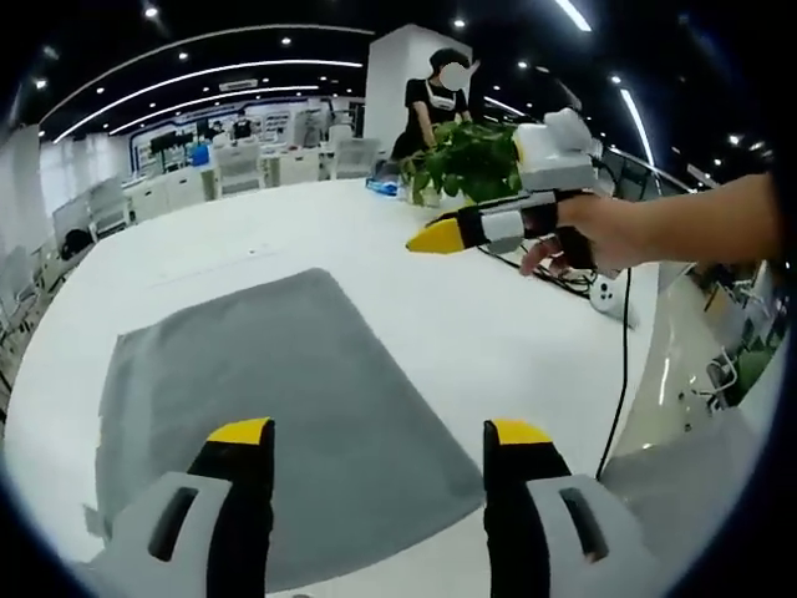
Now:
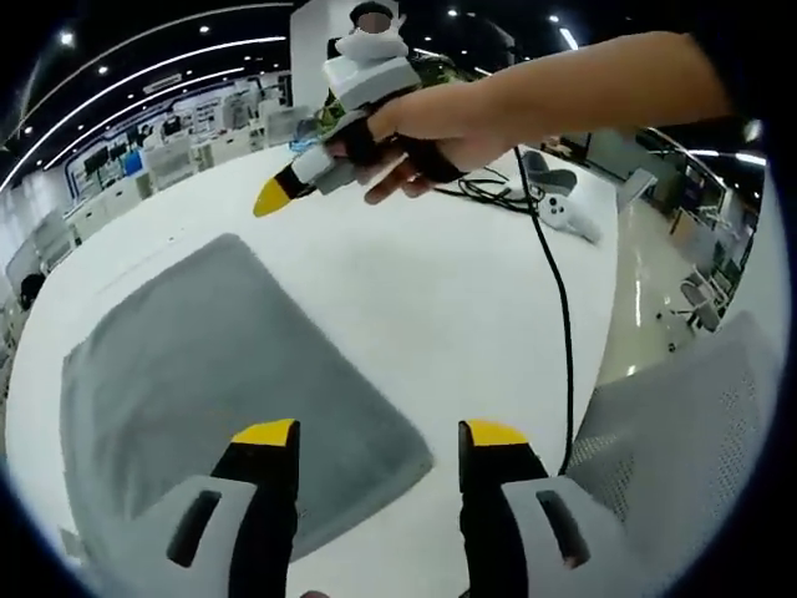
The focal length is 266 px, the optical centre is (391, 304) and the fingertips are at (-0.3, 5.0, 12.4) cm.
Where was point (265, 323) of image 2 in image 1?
[347, 359]
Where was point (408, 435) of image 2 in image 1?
[470, 473]
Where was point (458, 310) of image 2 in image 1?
[522, 379]
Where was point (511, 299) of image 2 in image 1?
[562, 375]
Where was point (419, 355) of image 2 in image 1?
[486, 411]
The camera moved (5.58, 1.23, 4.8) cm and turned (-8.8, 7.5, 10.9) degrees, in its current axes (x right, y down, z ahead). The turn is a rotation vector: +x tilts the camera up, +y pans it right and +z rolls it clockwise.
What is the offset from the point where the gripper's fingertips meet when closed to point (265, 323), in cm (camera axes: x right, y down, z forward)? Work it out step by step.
Same point in image 1: (347, 359)
Lens distortion: too large to triangulate
Depth by eye ~ 22.5 cm
Right of the camera ~ -11.6 cm
Down from the camera ~ 1.7 cm
From the fingertips = (right, down, depth) - fingertips = (-11.6, 1.7, 22.5) - (-0.3, 5.0, 12.4) = (-11.3, -3.3, 10.1) cm
Between the fingers? no
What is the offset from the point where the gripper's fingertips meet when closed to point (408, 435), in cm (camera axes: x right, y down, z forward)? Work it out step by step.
Same point in image 1: (470, 473)
Lens distortion: too large to triangulate
Depth by eye ~ 16.1 cm
Right of the camera ~ 1.2 cm
Down from the camera ~ 8.7 cm
From the fingertips = (right, down, depth) - fingertips = (1.2, 8.7, 16.1) - (-0.3, 5.0, 12.4) = (1.5, 3.7, 3.7) cm
Between the fingers? no
